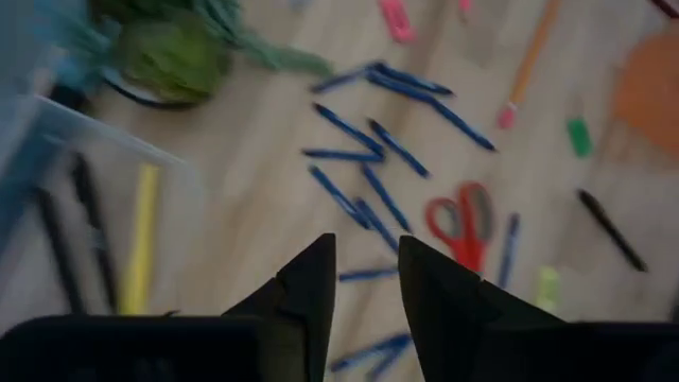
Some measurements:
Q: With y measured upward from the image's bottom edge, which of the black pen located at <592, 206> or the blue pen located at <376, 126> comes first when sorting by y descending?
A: the blue pen
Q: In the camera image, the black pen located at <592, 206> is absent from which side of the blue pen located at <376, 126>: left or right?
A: left
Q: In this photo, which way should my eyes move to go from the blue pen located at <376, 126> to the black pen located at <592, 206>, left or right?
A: right
